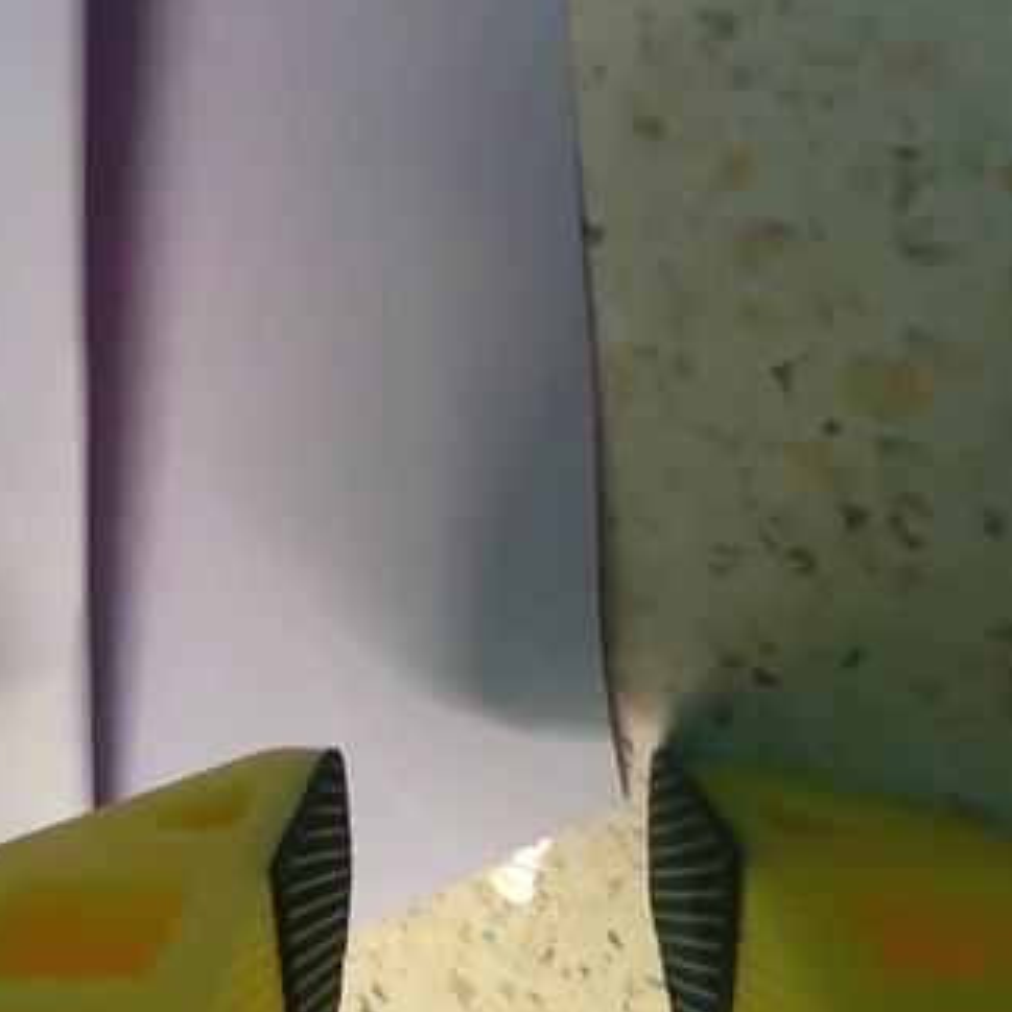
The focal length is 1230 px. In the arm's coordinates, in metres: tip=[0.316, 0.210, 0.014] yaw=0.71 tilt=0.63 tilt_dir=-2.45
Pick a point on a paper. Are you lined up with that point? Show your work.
Paper: pixel (352, 527)
Going straight down, the gripper lands at: (558, 753)
Gap right in the picture ≈ -0.020 m
Gap up in the picture ≈ 0.014 m
Picture right, in the arm's axes = (cos(yaw), sin(yaw)) = (cos(0.71), sin(0.71)) = (0.758, 0.652)
Picture up, in the arm's axes = (-sin(yaw), cos(yaw)) = (-0.652, 0.758)
Move = gap right * picture right + gap up * picture up = -0.020 * (0.758, 0.652) + 0.014 * (-0.652, 0.758) = (-0.024, -0.002) m
Target = tip + move = (0.316, 0.210) + (-0.024, -0.002) = (0.292, 0.208) m
Length of the move = sqrt((-0.024)^2 + (-0.002)^2) = 0.024 m
Lined up (within 0.02 m)? 0.024 >= 0.02, so no
